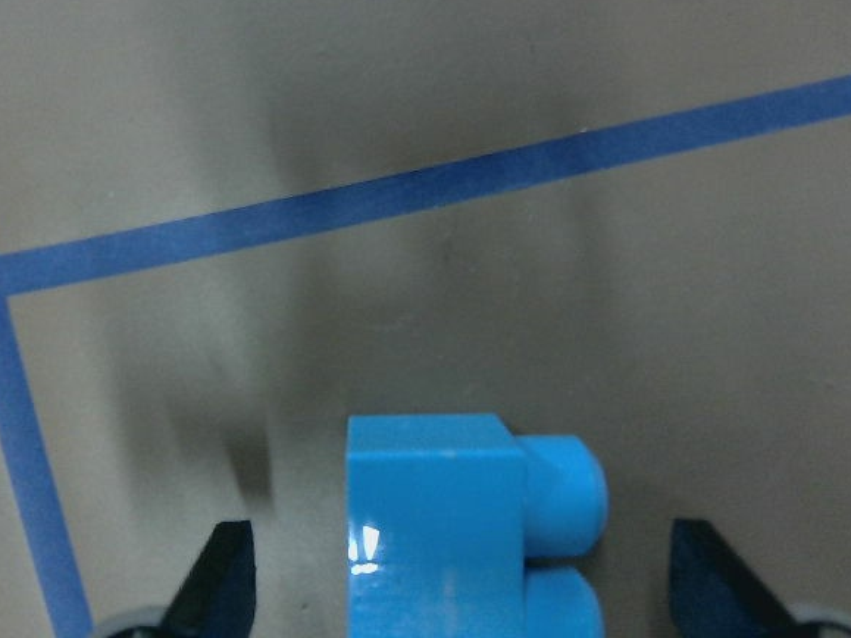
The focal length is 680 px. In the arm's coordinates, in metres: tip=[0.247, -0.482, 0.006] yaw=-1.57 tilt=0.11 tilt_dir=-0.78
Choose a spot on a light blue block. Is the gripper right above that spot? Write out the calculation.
Light blue block: pixel (440, 521)
Going straight down, the gripper lands at: (466, 532)
Offset right in the image ≈ -0.008 m
Offset up in the image ≈ 0.011 m
Image right, in the arm's axes = (cos(yaw), sin(yaw)) = (cos(-1.57), sin(-1.57)) = (0.001, -1.000)
Image up, in the arm's axes = (-sin(yaw), cos(yaw)) = (1.000, 0.001)
Move = offset right * image right + offset up * image up = -0.008 * (0.001, -1.000) + 0.011 * (1.000, 0.001) = (0.011, 0.008) m
New position = tip + move = (0.247, -0.482) + (0.011, 0.008) = (0.258, -0.474) m
Length of the move = sqrt(0.011^2 + 0.008^2) = 0.014 m
Lined up (within 0.02 m)? 0.014 < 0.02, so yes
